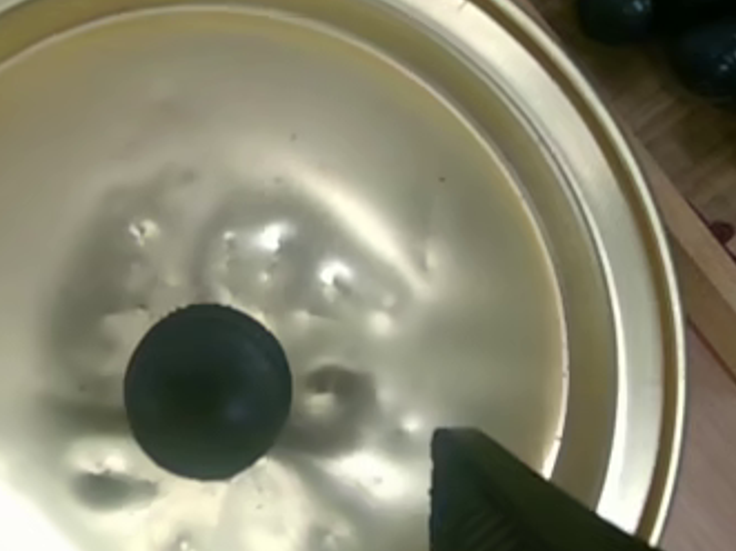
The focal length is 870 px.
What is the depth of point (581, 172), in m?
0.158
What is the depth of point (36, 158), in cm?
15.2
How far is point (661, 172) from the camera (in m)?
0.211
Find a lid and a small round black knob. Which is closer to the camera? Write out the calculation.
Lid: pixel (143, 107), depth ~ 15.3 cm
Small round black knob: pixel (207, 385), depth ~ 12.5 cm
Compare the depths: 12.5 < 15.3
Answer: small round black knob
